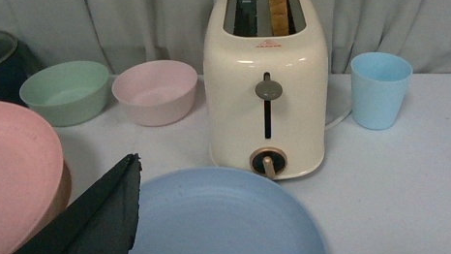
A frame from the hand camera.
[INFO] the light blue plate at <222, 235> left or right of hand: left
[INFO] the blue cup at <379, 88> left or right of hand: right
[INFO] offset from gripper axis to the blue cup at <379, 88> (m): right by 0.148 and down by 0.186
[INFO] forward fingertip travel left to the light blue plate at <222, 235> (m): 0.165
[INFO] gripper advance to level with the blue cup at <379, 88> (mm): 320
